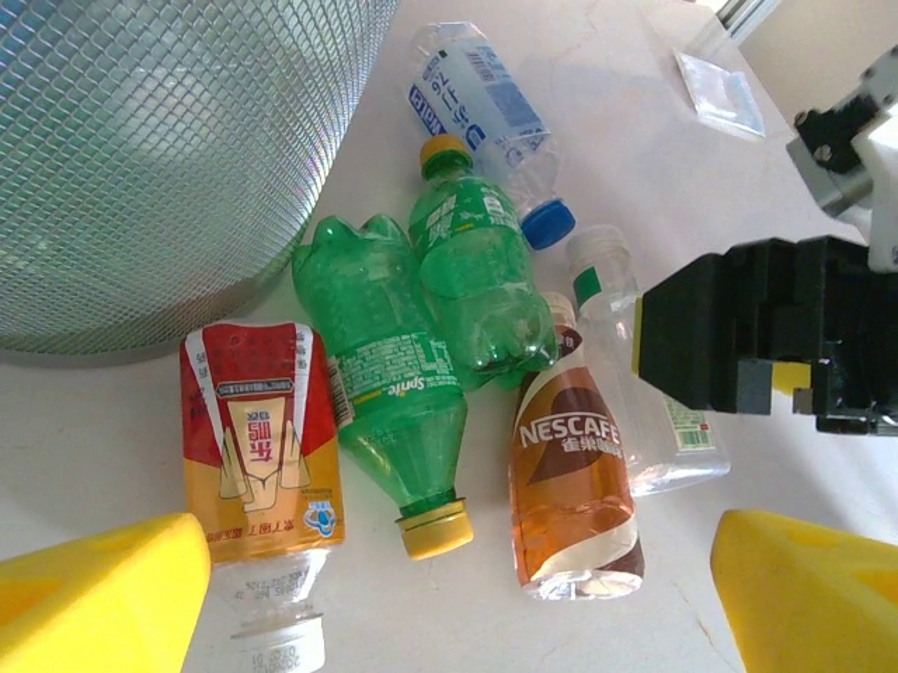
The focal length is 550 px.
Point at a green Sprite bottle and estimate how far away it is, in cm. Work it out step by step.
Location: (379, 379)
Edges: (335, 216), (446, 550)
Span in pixels = √((446 - 335)² + (550 - 216)²) = 352 px
Actual span ≈ 16.0 cm
Distance from the camera = focal length × actual span / span in pixels = 550 × 16.0 / 352 = 25.0 cm
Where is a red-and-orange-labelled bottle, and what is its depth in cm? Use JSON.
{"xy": [260, 484], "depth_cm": 19.5}
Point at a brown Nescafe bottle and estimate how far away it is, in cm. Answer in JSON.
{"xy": [577, 491], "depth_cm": 24.5}
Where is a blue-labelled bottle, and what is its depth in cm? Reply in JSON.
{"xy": [477, 98], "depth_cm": 34.2}
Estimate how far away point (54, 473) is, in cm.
22.1
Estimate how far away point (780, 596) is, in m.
0.07
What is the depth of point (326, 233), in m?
0.26
